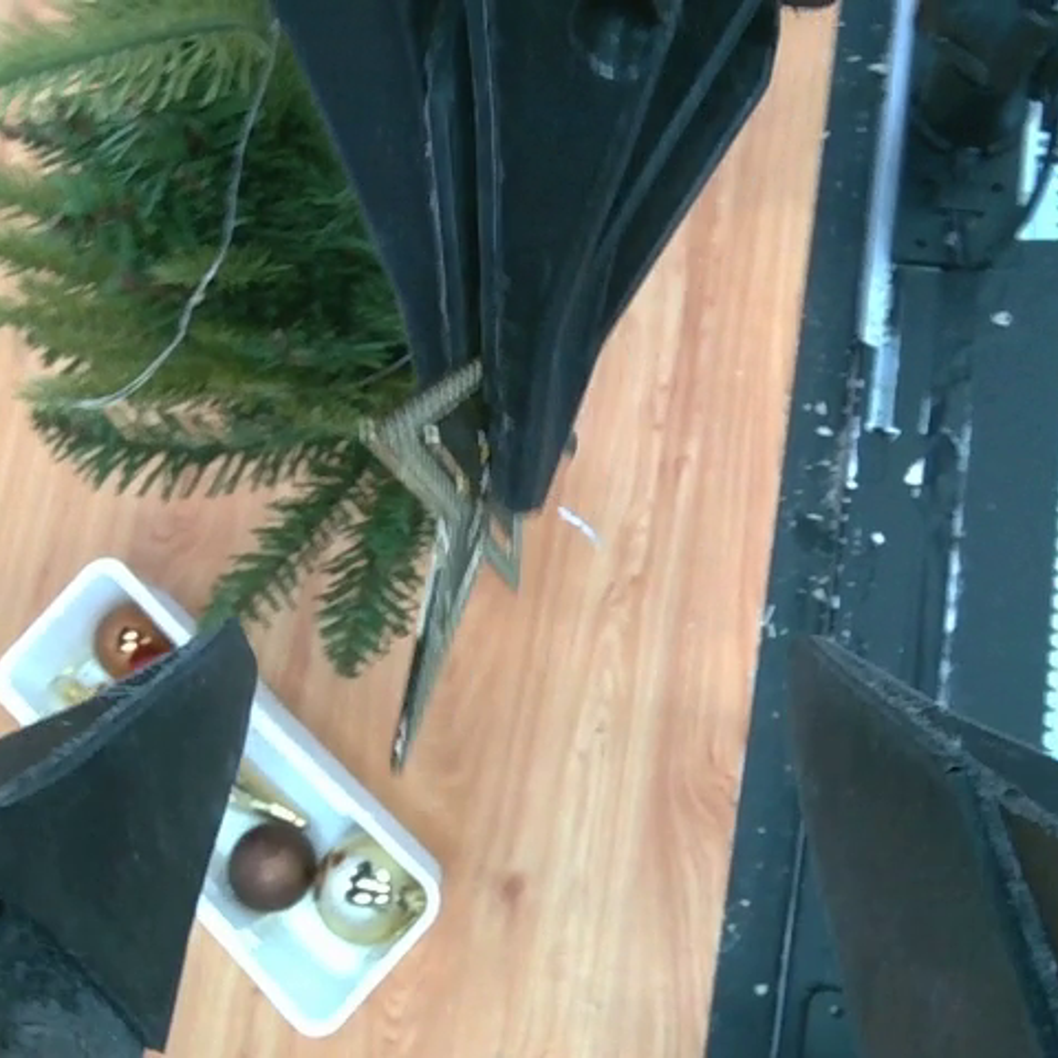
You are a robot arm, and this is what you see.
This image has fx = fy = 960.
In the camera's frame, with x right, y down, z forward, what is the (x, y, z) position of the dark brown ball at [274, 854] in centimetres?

(-13.2, 16.8, 50.6)

